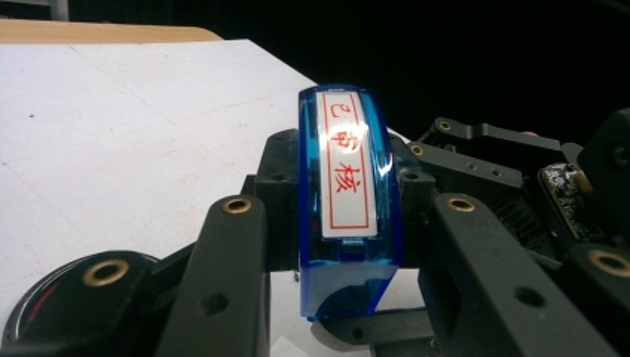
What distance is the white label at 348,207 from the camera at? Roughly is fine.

0.08 m

